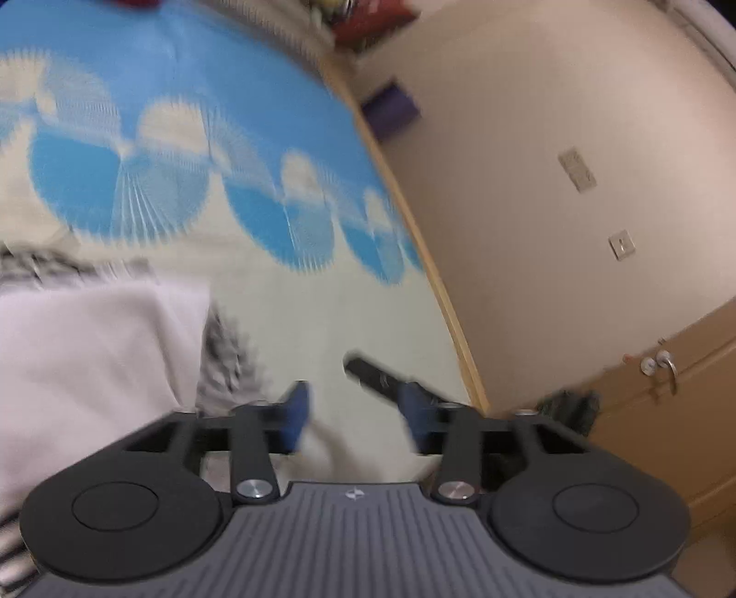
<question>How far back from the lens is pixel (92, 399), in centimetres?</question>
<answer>18.0 centimetres</answer>
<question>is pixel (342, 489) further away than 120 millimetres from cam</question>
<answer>no</answer>
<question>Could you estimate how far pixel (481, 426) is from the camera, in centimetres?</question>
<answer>8.8 centimetres</answer>
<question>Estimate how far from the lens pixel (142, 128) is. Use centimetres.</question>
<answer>32.0 centimetres</answer>
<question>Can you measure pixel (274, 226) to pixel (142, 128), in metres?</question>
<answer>0.240 metres</answer>
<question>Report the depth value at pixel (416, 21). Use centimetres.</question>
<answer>107.3 centimetres</answer>
